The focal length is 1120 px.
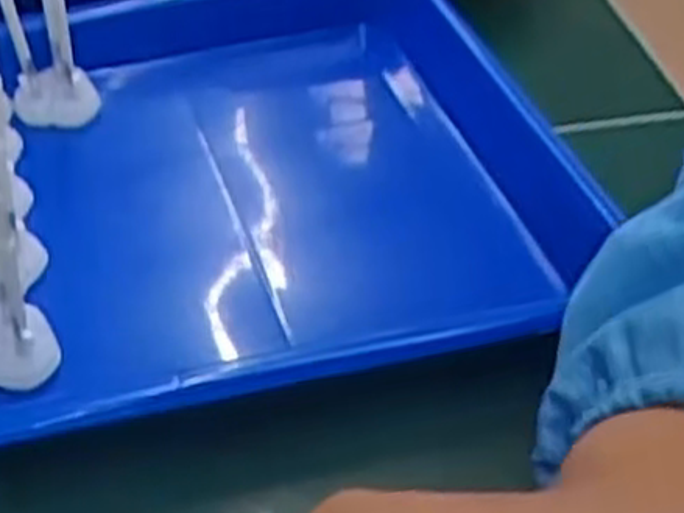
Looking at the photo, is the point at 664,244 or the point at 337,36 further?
the point at 337,36

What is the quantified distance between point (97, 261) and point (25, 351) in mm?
64

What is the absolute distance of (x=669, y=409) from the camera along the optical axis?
0.262m

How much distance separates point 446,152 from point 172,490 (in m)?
0.219

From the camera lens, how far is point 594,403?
11.19 inches

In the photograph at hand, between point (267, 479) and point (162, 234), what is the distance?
0.122 meters

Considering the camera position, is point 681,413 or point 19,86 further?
point 19,86

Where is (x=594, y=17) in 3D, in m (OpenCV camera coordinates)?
(0.122, -0.116, 0.588)

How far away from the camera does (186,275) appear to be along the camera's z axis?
0.422m

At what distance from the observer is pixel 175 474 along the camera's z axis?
36.1 centimetres

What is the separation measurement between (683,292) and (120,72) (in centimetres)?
31.1

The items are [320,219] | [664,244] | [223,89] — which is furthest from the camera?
[223,89]

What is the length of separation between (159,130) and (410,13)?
145 mm

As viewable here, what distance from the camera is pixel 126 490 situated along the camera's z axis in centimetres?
35.5

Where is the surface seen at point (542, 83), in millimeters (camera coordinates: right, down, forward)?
(97, -84, 582)

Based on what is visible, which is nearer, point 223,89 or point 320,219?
point 320,219

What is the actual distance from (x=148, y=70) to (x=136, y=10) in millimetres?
31

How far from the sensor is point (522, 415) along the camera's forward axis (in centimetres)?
39.0

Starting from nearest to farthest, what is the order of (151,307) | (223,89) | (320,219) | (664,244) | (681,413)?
(681,413), (664,244), (151,307), (320,219), (223,89)

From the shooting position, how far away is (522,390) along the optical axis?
391 millimetres

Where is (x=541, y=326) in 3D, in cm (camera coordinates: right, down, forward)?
(6.4, 2.3, 37.4)

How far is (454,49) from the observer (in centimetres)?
56.3

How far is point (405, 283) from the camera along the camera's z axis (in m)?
0.425
